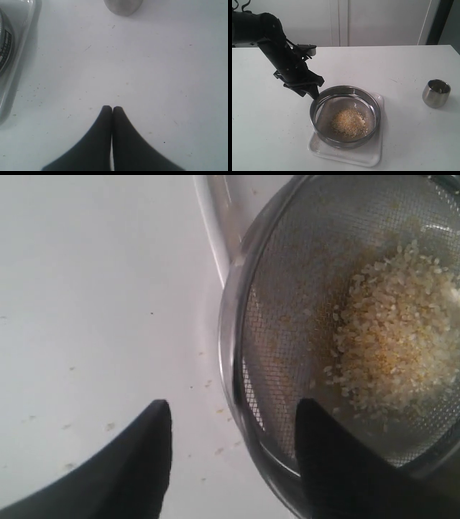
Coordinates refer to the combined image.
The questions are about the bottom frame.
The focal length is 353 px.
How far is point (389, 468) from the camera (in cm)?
7.7
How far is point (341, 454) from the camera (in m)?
0.083
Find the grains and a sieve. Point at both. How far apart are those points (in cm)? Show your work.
Grains: pixel (395, 347), depth ≈ 20.1 cm
Sieve: pixel (229, 318), depth ≈ 19.7 cm
Gap in the image plane ≈ 9.5 cm
Depth gap = 20.1 - 19.7 = 0.4 cm
Total distance = √(gap in the image plane² + depth gap²) = √(9.5² + 0.4²) = 9.5 cm
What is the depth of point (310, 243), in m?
0.203
